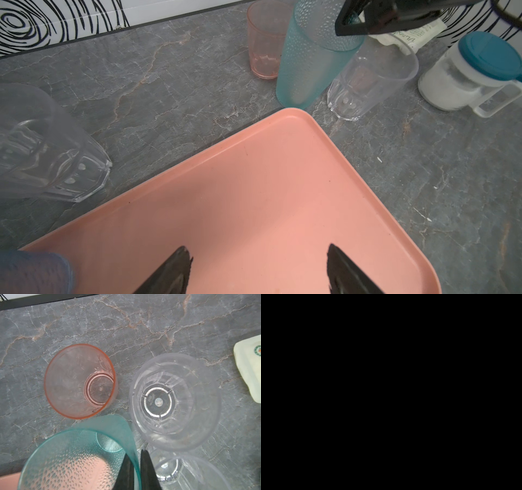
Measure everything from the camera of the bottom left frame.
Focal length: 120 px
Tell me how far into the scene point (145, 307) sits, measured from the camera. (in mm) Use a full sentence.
Along the camera's viewing axis, point (145, 307) is 209 millimetres out.

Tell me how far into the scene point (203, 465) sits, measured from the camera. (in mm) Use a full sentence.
Along the camera's viewing axis, point (203, 465) is 179 millimetres out.

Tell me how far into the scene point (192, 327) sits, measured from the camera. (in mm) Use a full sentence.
Along the camera's viewing axis, point (192, 327) is 200 millimetres out.

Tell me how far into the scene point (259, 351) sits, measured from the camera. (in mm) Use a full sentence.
Along the camera's viewing axis, point (259, 351) is 176 millimetres out.

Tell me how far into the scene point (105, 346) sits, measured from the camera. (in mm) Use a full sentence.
Along the camera's viewing axis, point (105, 346) is 206 millimetres out.

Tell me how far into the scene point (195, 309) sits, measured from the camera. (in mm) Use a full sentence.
Along the camera's viewing axis, point (195, 309) is 203 millimetres out.

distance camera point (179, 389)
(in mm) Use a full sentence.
Point (179, 389) has a depth from the camera of 192 millimetres.

